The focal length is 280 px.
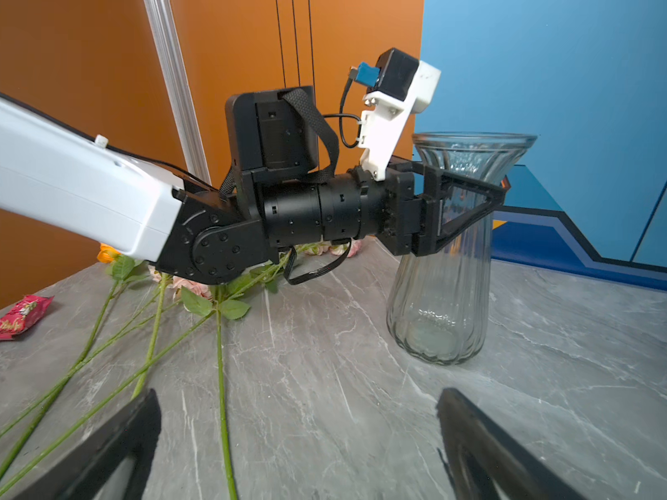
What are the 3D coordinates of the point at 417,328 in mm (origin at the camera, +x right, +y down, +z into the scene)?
(92, 83, 337)

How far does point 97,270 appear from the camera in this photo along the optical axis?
0.53 metres

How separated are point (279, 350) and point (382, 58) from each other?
1.027 ft

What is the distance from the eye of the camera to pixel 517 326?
1.281ft

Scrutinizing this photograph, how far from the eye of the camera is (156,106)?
0.68 metres

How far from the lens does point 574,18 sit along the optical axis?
1.286ft

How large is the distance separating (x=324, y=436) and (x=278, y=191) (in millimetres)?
218

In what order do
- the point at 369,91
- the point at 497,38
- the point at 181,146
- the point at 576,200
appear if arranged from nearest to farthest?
the point at 369,91, the point at 497,38, the point at 576,200, the point at 181,146

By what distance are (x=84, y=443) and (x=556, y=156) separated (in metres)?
0.58

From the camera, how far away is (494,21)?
16.59 inches

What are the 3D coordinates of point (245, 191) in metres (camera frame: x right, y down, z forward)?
(-0.068, -0.042, 0.205)

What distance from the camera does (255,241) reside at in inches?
8.20

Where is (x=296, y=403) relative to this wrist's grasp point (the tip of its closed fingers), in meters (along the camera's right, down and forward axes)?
(-0.027, 0.104, 0.202)

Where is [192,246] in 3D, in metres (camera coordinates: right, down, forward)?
(-0.103, -0.002, 0.191)

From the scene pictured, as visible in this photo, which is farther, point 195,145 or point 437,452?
point 195,145

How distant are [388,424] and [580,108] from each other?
0.47m

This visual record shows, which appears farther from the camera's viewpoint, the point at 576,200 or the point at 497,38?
the point at 576,200

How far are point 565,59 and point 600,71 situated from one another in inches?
1.67

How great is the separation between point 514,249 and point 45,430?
701mm

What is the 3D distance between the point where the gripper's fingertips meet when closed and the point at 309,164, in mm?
167

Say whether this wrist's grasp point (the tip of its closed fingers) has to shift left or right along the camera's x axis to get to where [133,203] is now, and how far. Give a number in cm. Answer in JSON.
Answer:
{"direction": "left", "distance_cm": 11.7}

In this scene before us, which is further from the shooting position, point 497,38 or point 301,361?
point 497,38

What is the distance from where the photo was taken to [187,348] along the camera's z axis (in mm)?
360

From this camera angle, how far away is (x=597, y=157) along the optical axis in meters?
0.44

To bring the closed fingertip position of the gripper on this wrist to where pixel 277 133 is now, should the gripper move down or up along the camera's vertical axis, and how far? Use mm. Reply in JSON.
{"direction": "up", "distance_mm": 128}

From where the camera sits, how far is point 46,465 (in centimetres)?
24.0

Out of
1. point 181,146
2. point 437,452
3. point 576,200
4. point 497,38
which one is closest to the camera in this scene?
point 437,452
